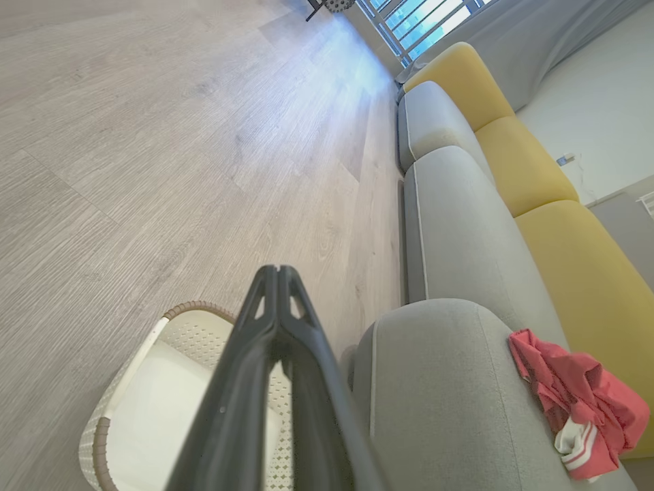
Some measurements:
- Quick one: depth of the spot at pixel 358,91? (in cm)
- About 213.6 centimeters.
- i need the depth for the spot at pixel 110,101
(in cm)
- About 62.2 centimeters.
- Can you tell if the spot at pixel 102,361 is more than 100 centimeters away from the camera? Write 1 for yes and 0 for no.
- 0
- how far is the spot at pixel 439,420 from the spot at pixel 585,142 in real life
(in cm)
- About 260.7 centimeters.
- The spot at pixel 439,420 is how far from the camera? (in cm)
- About 55.5 centimeters.
- In terms of distance from the camera, does the spot at pixel 115,339 exceed the spot at pixel 362,57? Write 1 for yes and 0 for no.
- 0
- How far are the spot at pixel 102,361 and the spot at pixel 358,91 from each other? (in cm)
- About 212.1 centimeters.
- From where this photo was taken, how far away is the spot at pixel 585,142? (in cm)
- About 239.4 centimeters.
